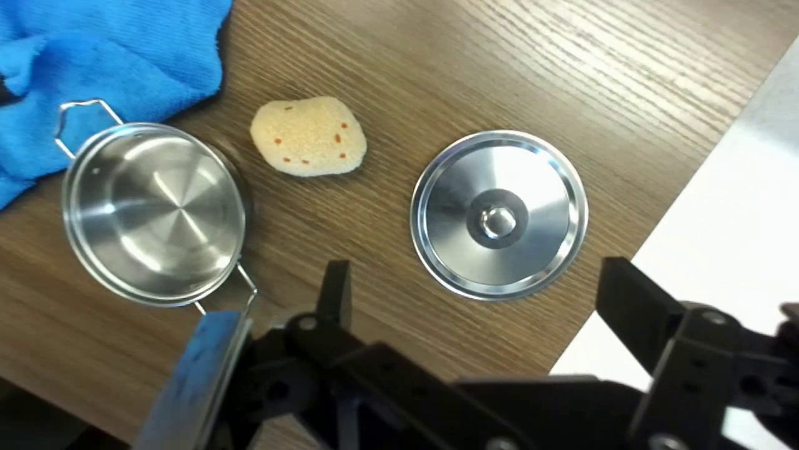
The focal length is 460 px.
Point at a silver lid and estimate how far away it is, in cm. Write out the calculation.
Position in the image: (459, 250)
Edge pixels: (410, 223), (588, 207)
Size in the image = √((588 - 410)² + (223 - 207)²) = 179 px
Actual size ≈ 10.2 cm
Distance from the camera = focal length · actual size / size in the image = 460 · 10.2 / 179 = 26.2 cm
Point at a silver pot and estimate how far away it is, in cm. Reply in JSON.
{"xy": [150, 232], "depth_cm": 26.7}
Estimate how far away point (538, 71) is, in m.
0.252
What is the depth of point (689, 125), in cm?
25.5
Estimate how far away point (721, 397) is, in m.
0.083
